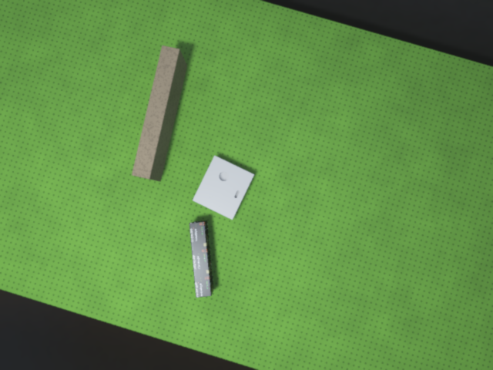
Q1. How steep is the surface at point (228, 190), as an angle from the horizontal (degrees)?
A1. 0°

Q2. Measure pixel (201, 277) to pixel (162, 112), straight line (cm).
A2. 32 cm

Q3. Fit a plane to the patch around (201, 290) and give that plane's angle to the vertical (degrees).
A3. 90°

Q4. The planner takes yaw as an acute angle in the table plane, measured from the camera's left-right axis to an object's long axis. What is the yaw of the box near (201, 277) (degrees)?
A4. 84°

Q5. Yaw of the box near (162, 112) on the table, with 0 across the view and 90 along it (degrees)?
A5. 78°

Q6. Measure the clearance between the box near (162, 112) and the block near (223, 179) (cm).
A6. 8 cm

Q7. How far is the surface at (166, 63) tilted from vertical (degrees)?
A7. 90°

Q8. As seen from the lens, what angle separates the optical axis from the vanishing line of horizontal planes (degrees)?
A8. 87°

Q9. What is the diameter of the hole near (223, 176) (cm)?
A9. 2 cm

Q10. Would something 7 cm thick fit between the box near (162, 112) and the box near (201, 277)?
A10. Yes

